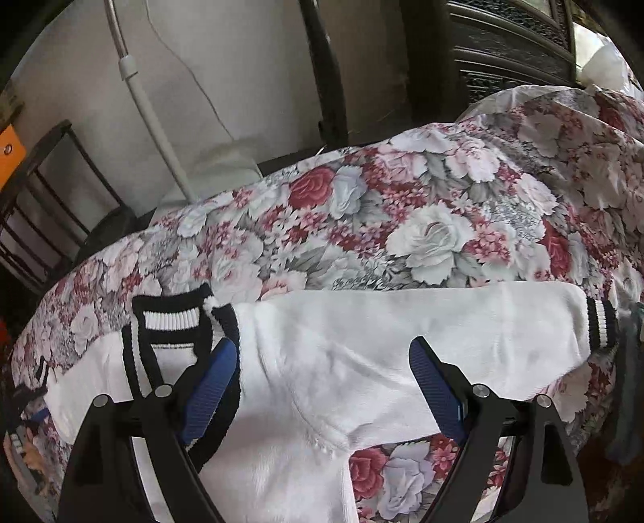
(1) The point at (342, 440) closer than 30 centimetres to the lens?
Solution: Yes
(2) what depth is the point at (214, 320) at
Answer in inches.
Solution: Its depth is about 9.9 inches.
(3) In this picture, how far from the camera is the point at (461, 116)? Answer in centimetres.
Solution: I'd say 42.6 centimetres.
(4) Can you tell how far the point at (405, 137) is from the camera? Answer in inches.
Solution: It's 12.4 inches away.
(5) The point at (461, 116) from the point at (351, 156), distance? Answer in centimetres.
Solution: ~38.0 centimetres
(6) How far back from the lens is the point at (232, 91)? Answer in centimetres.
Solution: Depth: 49.8 centimetres.
